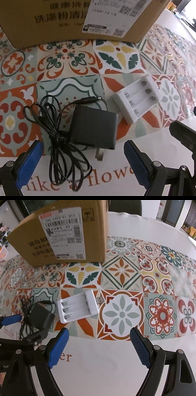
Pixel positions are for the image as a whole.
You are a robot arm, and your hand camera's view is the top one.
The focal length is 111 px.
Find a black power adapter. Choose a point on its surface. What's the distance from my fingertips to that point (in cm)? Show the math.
Where the fingertips would meet: pixel (83, 140), depth ≈ 13.1 cm
Black power adapter: pixel (93, 128), depth ≈ 11.4 cm
Forward = object depth - fingertip depth = 11.4 - 13.1 = -1.7 cm
Right of the fingertips ≈ 1.1 cm
Down from the fingertips ≈ -1.7 cm
Straight-line distance = √(forward² + right² + down²) = √((-1.7)² + 1.1² + (-1.7)²) = 2.6 cm
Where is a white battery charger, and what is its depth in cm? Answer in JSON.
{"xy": [137, 99], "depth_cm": 14.3}
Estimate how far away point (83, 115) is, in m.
0.12
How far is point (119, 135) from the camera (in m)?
0.14
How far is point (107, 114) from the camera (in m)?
0.12
